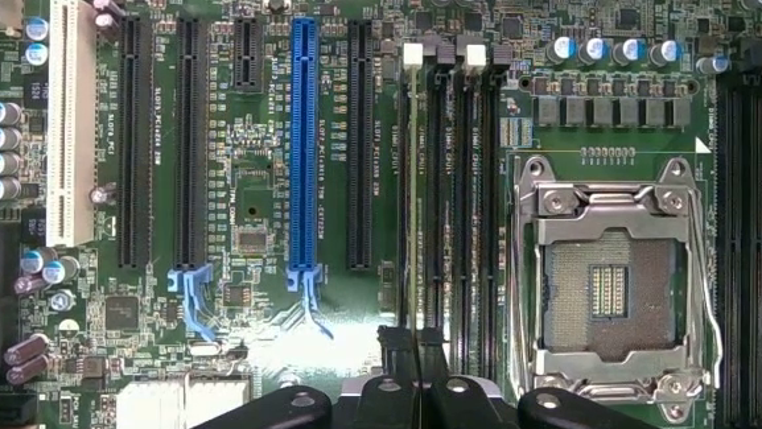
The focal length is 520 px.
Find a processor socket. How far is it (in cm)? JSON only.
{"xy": [614, 284], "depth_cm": 19.9}
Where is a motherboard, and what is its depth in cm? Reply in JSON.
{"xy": [270, 160], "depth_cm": 19.6}
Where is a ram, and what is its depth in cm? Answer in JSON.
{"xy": [411, 276], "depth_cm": 19.1}
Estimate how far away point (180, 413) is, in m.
0.18
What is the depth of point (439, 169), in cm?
19.8
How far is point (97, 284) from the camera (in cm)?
19.2
